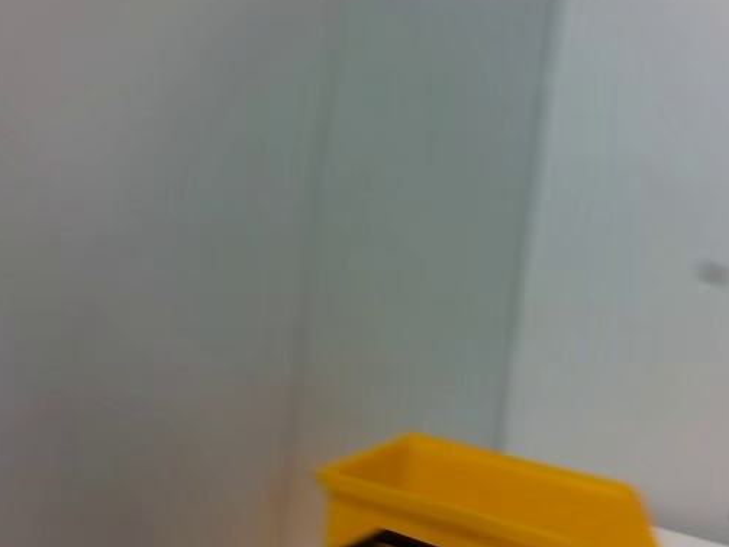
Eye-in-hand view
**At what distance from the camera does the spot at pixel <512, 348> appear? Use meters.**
1.010 meters

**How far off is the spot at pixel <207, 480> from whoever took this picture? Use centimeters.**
60.4 centimeters

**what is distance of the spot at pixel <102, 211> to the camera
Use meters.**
0.493 meters

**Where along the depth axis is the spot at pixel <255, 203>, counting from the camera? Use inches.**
23.7 inches

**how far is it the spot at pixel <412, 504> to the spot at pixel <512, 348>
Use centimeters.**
45.7 centimeters

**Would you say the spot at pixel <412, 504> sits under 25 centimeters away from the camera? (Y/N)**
N

